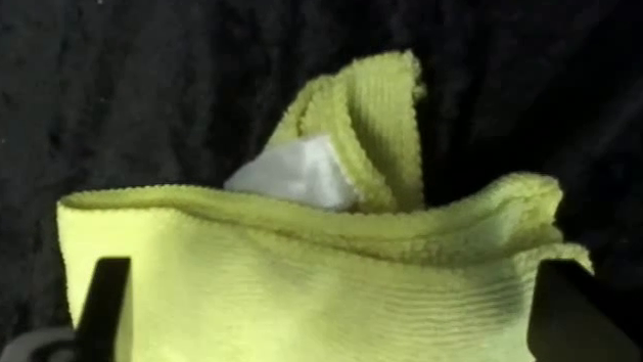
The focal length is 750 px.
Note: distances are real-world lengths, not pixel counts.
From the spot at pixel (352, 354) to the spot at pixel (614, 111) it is 8.8 cm.
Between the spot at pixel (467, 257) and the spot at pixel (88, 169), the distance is 10.6 cm.
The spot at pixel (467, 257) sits 17.5 cm from the camera.
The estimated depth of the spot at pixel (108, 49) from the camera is 19.3 cm.
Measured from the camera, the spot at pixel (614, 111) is 19.8 cm away.
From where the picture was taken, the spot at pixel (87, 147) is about 20.5 cm away.
